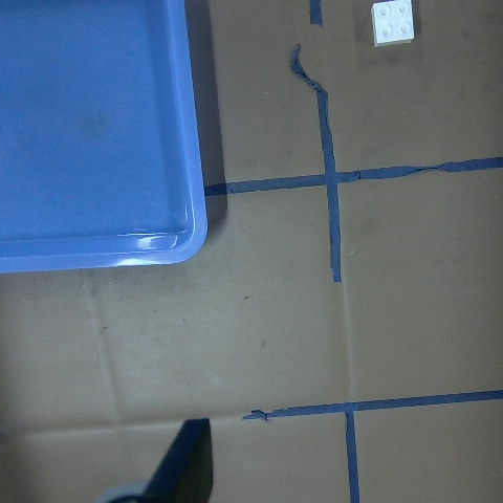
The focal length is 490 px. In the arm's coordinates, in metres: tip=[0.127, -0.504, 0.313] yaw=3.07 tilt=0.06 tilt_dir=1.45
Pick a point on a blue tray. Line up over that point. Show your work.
Blue tray: pixel (93, 170)
Going straight down, the gripper lands at: (334, 256)
Error right in the picture ≈ -0.225 m
Error up in the picture ≈ 0.088 m
Picture right, in the arm's axes = (cos(yaw), sin(yaw)) = (cos(3.07), sin(3.07)) = (-0.997, 0.072)
Picture up, in the arm's axes = (-sin(yaw), cos(yaw)) = (-0.072, -0.997)
Move = error right × picture right + error up × picture up = -0.225 × (-0.997, 0.072) + 0.088 × (-0.072, -0.997) = (0.218, -0.104) m
New position = tip + move = (0.127, -0.504) + (0.218, -0.104) = (0.345, -0.608) m
Distance to move = √(0.218² + (-0.104)²) = 0.242 m
Lined up to begin with (within 0.02 m)? 0.242 ≥ 0.02, so no
